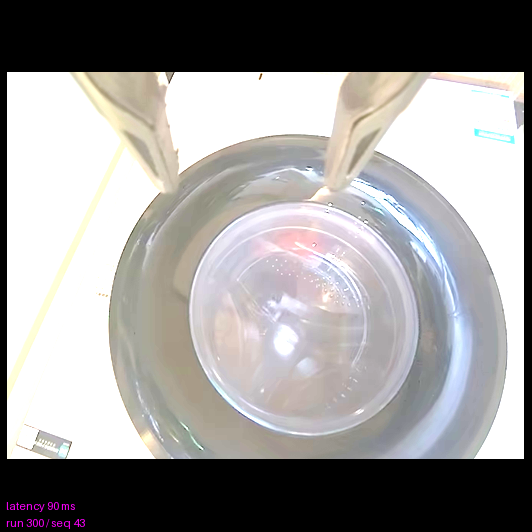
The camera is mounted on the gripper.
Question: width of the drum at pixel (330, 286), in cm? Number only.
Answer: 30.8

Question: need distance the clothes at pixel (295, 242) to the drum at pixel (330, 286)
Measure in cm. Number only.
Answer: 8.1

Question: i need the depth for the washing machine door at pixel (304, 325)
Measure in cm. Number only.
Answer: 51.7

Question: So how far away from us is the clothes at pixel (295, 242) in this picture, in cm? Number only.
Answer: 56.2

